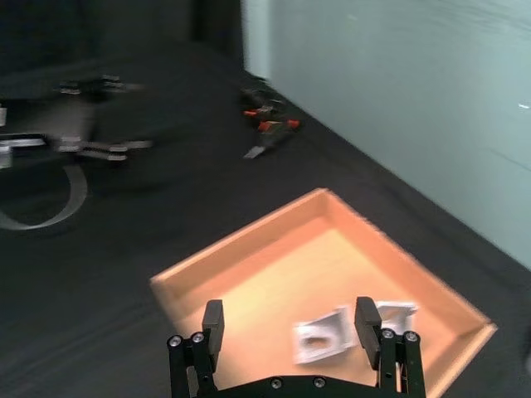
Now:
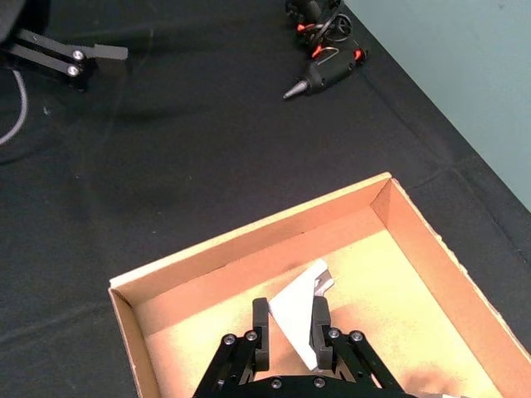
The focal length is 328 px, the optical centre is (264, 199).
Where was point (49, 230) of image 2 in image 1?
[105, 267]
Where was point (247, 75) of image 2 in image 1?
[221, 149]
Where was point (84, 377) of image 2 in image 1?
[145, 349]
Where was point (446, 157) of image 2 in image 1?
[367, 177]
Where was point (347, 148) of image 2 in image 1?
[297, 184]
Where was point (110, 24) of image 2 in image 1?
[121, 133]
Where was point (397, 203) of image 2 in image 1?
[332, 208]
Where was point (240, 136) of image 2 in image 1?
[223, 188]
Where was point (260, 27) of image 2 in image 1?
[224, 118]
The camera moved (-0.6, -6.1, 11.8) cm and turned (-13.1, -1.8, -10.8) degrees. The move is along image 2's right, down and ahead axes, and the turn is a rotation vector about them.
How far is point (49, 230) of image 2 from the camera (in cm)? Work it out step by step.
In image 1: (105, 267)
Lens distortion: small
Corrected for the turn = (105, 267) rotated by (13.1, 1.8, 10.8) degrees = (116, 162)
Parallax in y = 162 - 230 = -68 px
Pixels from centre = 162 - 199 = -37 px
Depth = (focal length * move down - pixels from centre * move ahead) / parallax = (328 * (-6.1) - (-37) * 11.8) / (-68) = (-2000.8 - (-436.6)) / (-68) = -1564.2 / (-68) = 23.0 cm
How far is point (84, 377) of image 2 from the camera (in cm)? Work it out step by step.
In image 1: (145, 349)
Lens distortion: small
Corrected for the turn = (145, 349) rotated by (13.1, 1.8, 10.8) degrees = (147, 243)
Parallax in y = 243 - 377 = -134 px
Pixels from centre = 243 - 199 = 44 px
Depth = (focal length * move down - pixels from centre * move ahead) / parallax = (328 * (-6.1) - 44 * 11.8) / (-134) = (-2000.8 - 519.2) / (-134) = -2520 / (-134) = 18.8 cm
